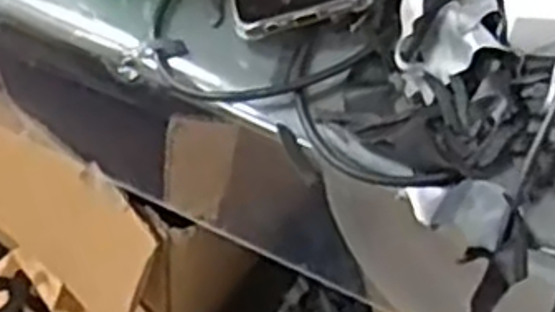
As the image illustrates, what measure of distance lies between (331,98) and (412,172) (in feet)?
0.201

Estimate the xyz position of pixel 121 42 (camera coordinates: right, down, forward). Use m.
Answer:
(-0.088, -0.065, 0.576)

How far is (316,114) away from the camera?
0.528 metres

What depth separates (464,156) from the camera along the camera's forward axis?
0.506 metres

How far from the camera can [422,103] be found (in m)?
0.522

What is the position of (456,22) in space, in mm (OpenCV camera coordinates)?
(99, -74, 540)

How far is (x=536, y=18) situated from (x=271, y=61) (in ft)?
0.495

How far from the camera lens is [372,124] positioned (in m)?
0.517

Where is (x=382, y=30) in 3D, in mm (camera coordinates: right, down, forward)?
(59, -71, 556)

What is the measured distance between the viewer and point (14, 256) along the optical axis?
105.3cm

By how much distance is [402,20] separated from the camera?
0.551 meters

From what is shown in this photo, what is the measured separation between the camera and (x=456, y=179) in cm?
48.9

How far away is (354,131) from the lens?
519 mm

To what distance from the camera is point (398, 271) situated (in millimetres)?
1000
